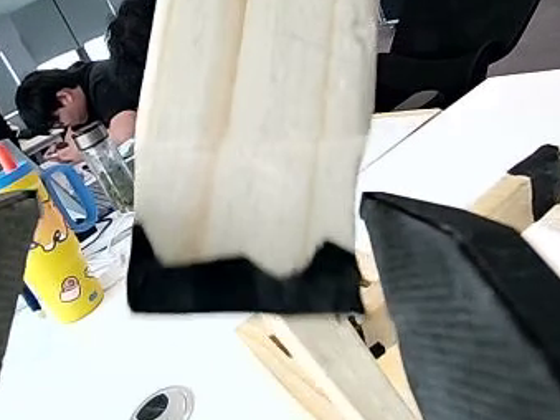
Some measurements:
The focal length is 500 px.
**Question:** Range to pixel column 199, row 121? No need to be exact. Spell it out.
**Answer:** Ninety-three millimetres

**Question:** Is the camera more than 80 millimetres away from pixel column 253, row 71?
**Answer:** Yes

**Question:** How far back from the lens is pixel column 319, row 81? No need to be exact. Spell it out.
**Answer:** Ninety-six millimetres

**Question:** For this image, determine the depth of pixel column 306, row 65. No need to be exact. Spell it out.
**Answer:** Ninety-seven millimetres

